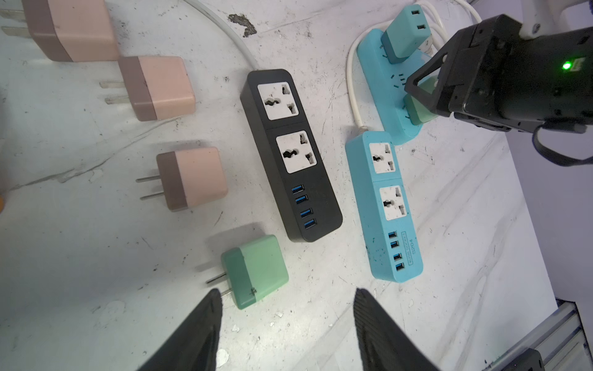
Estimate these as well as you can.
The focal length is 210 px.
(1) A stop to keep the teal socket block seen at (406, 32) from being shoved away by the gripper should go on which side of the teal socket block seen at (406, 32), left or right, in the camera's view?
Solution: right
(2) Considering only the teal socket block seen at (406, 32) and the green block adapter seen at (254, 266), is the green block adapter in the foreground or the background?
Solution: the foreground
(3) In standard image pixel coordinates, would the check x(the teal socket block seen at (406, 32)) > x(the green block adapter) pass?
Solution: yes
